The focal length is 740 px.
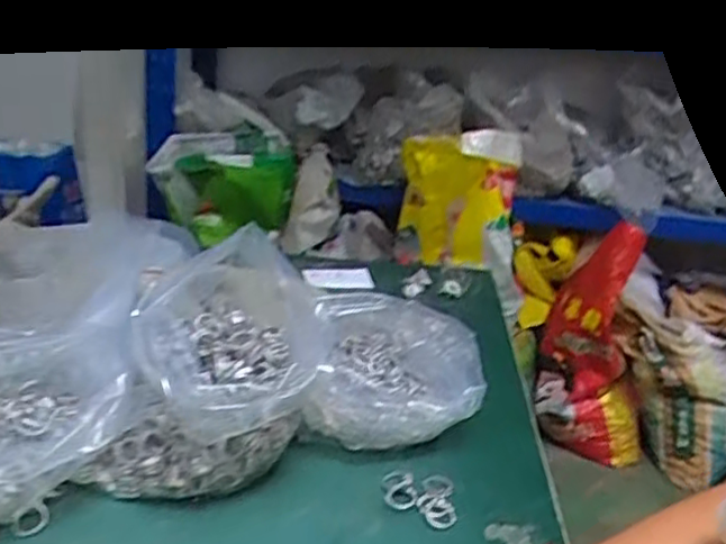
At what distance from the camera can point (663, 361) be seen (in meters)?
1.80

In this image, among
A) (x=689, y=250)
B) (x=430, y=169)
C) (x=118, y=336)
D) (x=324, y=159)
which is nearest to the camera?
(x=118, y=336)

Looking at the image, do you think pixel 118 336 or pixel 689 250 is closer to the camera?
pixel 118 336

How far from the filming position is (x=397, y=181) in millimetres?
1925

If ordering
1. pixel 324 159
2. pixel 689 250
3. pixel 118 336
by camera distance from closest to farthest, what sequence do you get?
pixel 118 336 → pixel 324 159 → pixel 689 250

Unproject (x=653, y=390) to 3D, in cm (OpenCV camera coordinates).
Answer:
(70.5, 28.8, 180.6)

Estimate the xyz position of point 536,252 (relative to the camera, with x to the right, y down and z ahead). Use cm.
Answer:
(44.7, -5.1, 191.8)

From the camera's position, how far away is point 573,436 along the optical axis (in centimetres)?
183.5

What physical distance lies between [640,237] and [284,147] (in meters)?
0.94

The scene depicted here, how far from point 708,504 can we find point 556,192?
5.204 feet

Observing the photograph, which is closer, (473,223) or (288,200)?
(473,223)

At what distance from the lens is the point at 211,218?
1.77 meters

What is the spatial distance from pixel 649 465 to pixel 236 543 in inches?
64.05

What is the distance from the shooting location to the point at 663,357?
1807mm

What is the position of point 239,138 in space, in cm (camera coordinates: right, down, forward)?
(-30.8, -33.3, 186.2)

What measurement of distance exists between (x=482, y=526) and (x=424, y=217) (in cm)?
125.2

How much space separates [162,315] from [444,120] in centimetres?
135.2

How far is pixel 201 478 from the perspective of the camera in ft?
1.60

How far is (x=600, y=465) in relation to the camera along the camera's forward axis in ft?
5.98

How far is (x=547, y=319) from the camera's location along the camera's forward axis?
1911 mm

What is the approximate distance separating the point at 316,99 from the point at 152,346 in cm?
150.4

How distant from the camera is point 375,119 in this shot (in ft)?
6.22

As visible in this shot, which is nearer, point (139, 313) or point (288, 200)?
point (139, 313)
